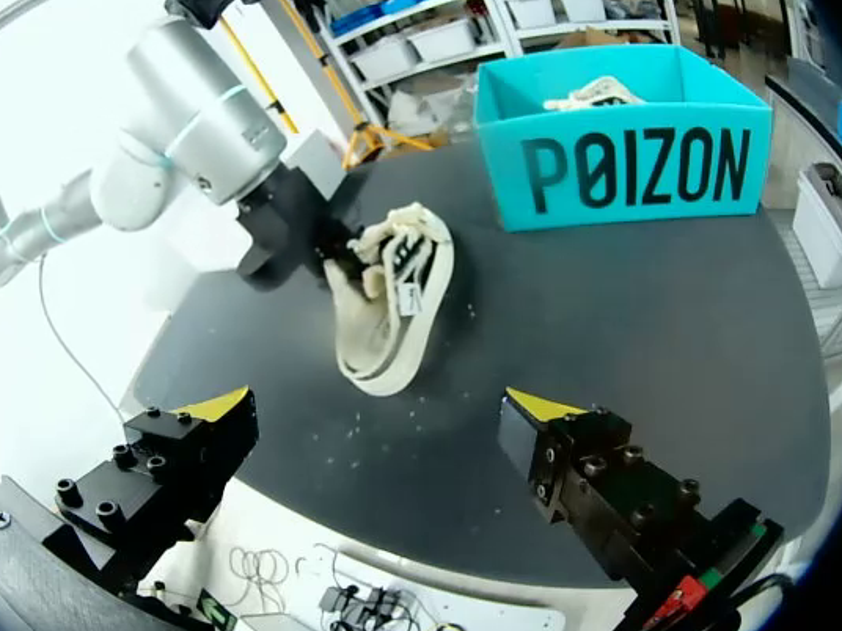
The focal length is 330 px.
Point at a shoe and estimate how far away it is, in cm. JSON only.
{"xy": [387, 311], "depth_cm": 36.5}
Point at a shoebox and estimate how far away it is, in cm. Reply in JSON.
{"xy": [564, 186], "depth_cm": 32.9}
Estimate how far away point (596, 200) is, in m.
0.325
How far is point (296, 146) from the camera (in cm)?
65.6
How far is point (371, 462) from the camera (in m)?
0.292
